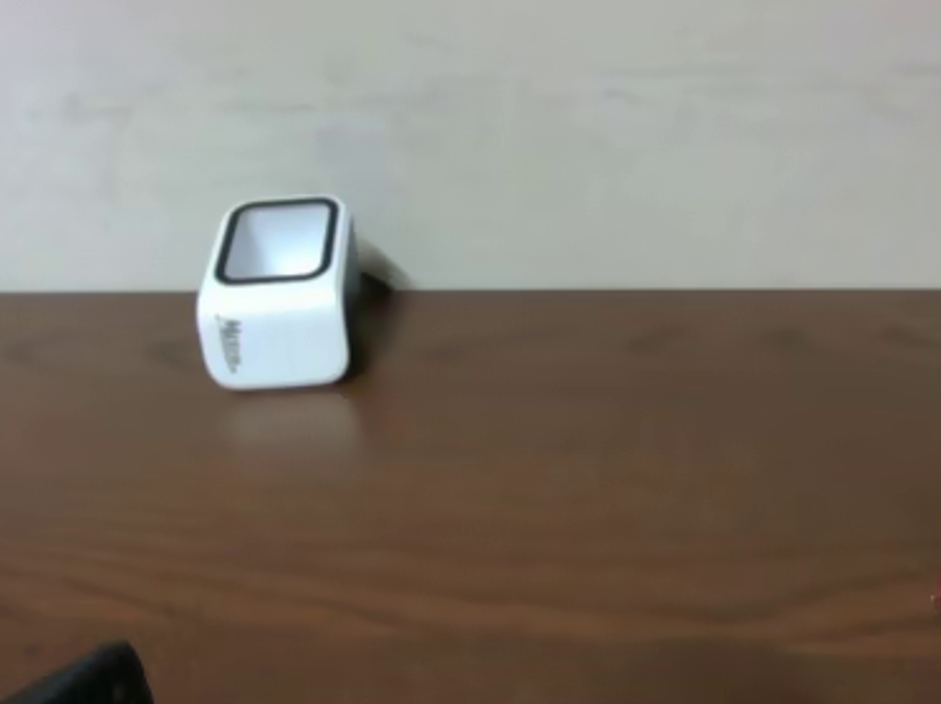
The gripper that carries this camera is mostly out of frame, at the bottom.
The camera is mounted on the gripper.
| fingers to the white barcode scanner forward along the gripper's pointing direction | 15.9 inches |
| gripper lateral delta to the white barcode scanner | 6.2 inches to the left |
